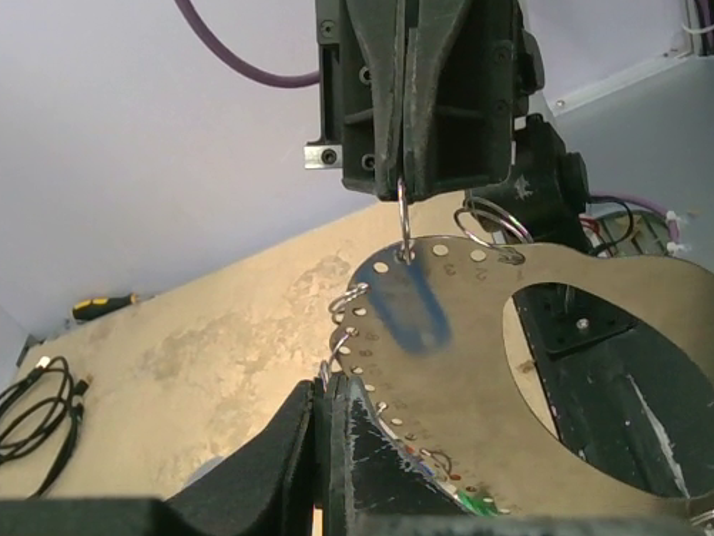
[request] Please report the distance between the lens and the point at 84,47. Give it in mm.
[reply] Measured from the camera, the point at 84,47 is 716 millimetres away.
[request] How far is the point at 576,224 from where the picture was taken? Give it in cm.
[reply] The point at 576,224 has a depth from the camera of 49.5 centimetres.
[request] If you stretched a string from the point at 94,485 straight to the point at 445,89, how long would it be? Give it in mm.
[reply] A straight line from the point at 94,485 to the point at 445,89 would be 589 millimetres long.
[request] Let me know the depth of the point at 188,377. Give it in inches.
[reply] Relative to the camera, the point at 188,377 sits at a depth of 27.4 inches.
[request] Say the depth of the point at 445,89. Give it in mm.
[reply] The point at 445,89 has a depth from the camera of 214 millimetres.
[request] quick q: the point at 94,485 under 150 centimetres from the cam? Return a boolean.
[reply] true
